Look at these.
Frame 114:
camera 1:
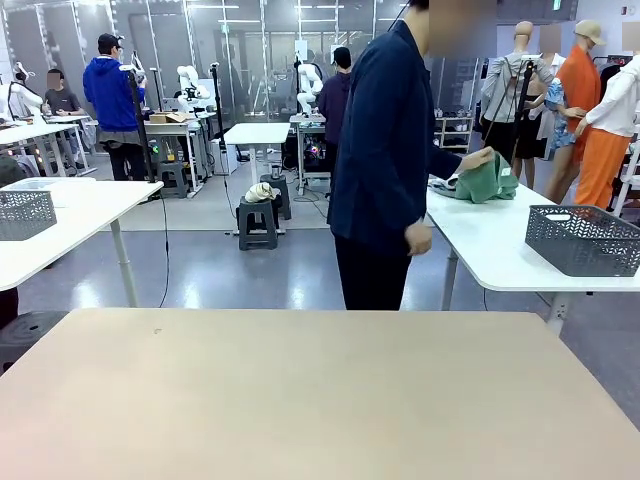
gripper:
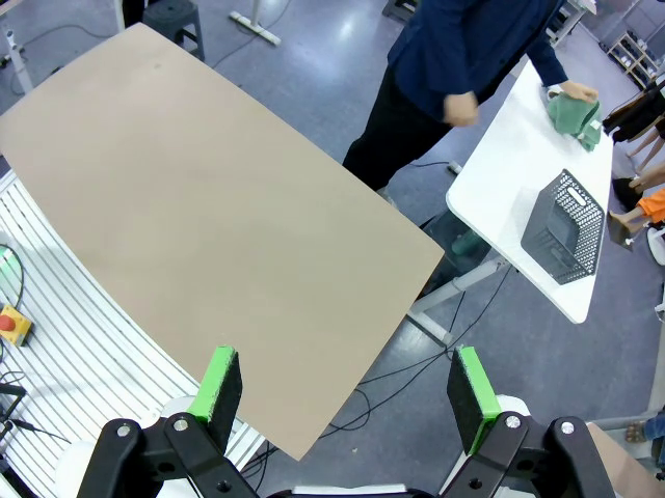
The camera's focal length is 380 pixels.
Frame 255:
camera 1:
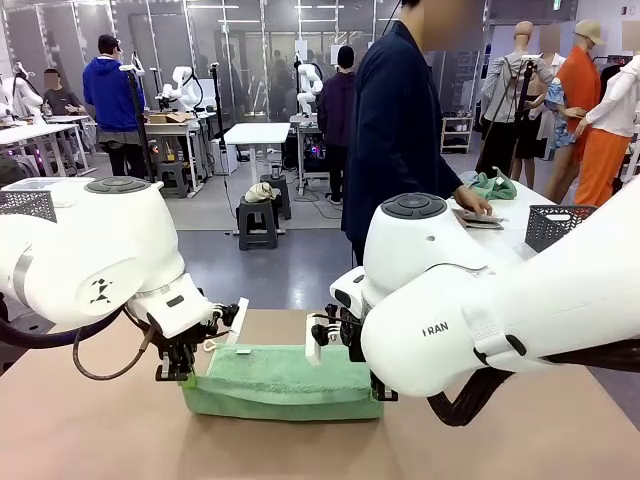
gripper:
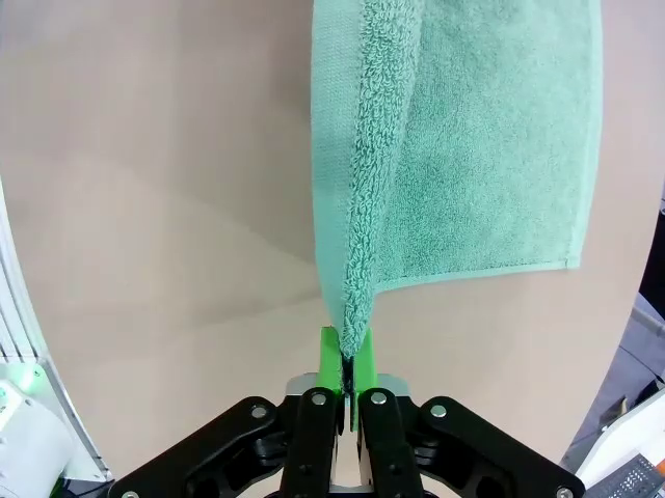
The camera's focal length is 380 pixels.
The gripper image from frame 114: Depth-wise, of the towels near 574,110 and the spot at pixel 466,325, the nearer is the towels near 574,110.
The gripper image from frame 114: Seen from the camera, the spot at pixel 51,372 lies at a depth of 0.69 metres.
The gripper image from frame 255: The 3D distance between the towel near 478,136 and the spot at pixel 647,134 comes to 0.23 metres.
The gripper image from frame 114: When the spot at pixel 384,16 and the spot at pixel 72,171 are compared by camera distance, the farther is the spot at pixel 384,16.
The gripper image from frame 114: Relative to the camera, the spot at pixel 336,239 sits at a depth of 0.85 metres.
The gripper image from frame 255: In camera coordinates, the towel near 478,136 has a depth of 0.23 metres.
